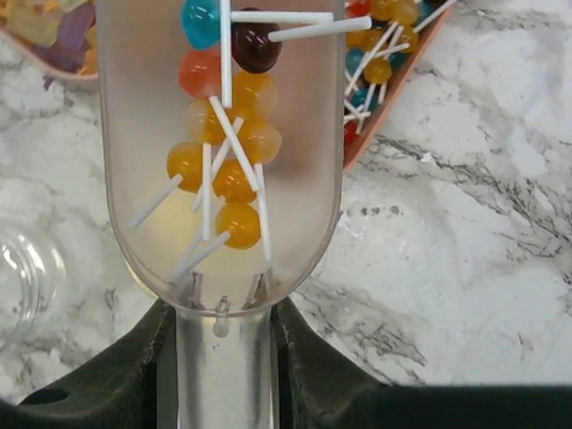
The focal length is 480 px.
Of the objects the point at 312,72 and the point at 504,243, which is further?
the point at 504,243

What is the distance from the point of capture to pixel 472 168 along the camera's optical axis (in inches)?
12.25

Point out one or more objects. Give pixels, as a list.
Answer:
- clear plastic scoop (134, 62)

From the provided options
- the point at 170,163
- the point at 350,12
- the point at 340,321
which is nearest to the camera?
the point at 170,163

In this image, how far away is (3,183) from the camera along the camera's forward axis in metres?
0.284

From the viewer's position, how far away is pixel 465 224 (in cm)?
31.3

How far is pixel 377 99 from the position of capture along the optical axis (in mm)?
279

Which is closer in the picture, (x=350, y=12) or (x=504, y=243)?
(x=350, y=12)

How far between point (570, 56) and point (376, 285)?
0.185 m

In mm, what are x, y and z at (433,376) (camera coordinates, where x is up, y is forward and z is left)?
(-106, 316, -95)

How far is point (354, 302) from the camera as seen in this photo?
0.308m

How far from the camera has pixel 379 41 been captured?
273 millimetres

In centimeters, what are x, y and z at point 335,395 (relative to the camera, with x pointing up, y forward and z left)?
(-2.7, 7.1, -0.7)

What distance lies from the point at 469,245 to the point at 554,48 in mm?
131

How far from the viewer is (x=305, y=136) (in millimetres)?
138

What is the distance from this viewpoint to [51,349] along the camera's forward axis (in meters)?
0.291

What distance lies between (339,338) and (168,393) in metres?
0.228
